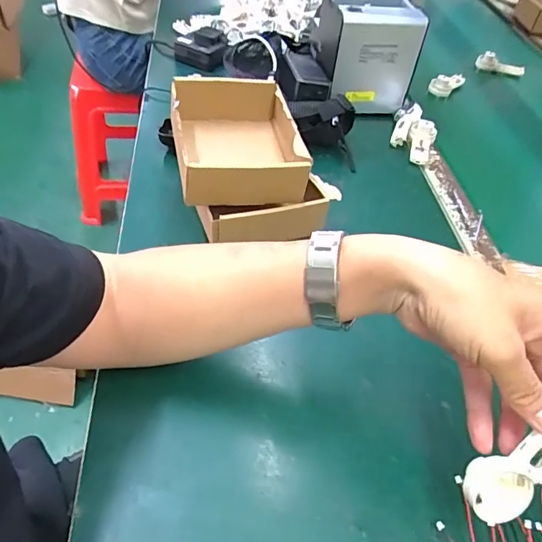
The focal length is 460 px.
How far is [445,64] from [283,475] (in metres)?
1.26

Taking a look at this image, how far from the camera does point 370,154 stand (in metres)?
0.69

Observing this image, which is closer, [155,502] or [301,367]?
[155,502]

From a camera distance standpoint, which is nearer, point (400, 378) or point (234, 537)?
point (234, 537)

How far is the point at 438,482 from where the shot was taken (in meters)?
0.36

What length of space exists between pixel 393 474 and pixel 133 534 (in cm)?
20.2

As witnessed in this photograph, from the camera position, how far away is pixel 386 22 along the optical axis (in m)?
0.65

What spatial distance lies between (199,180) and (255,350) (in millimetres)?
176

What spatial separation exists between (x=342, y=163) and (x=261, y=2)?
1.776ft

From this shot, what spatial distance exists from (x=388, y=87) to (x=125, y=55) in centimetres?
74.9

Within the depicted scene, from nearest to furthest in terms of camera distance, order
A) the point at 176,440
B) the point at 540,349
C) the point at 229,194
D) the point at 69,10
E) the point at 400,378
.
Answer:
the point at 540,349
the point at 176,440
the point at 400,378
the point at 229,194
the point at 69,10

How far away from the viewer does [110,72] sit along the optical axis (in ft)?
3.95

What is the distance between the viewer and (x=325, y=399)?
0.41 m

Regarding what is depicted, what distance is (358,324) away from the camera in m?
0.44

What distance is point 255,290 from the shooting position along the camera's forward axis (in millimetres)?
325

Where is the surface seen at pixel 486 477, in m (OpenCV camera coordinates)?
(0.137, 0.132, 0.295)

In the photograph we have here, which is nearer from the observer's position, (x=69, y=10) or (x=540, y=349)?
(x=540, y=349)

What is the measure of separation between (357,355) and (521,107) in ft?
2.64

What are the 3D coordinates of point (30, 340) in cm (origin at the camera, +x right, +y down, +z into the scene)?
(-15.5, 4.5, 29.5)

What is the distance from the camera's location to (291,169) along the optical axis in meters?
0.47

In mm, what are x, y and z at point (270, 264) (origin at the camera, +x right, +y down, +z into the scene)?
(0, -4, 323)

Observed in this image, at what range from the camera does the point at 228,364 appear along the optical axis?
42.5 cm

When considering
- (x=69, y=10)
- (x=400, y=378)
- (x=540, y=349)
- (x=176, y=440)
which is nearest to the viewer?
(x=540, y=349)
